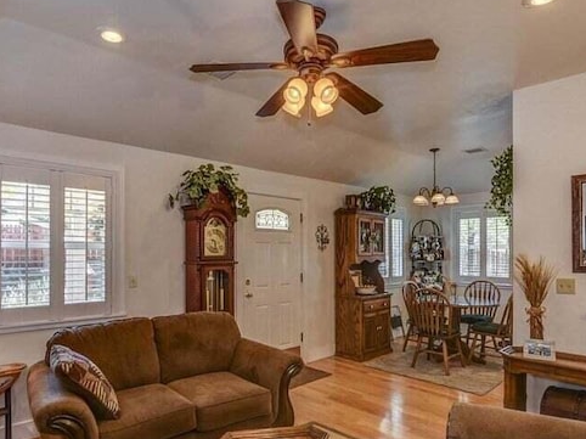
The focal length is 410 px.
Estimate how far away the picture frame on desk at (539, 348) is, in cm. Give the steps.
Opposite edges: (522, 348), (555, 351)
True span ≈ 22.3 cm
Apparent span = √((555 − 522)² + (351 − 348)²) = 33 px
Depth = focal length × true span ÷ apparent span = 410 × 22.3 ÷ 33 = 277.1 cm
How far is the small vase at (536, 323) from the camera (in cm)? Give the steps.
Opposite edges: (535, 306), (535, 339)
True span ≈ 23.9 cm
Apparent span = 339 − 306 = 33 px
Depth = focal length × true span ÷ apparent span = 410 × 23.9 ÷ 33 = 296.9 cm
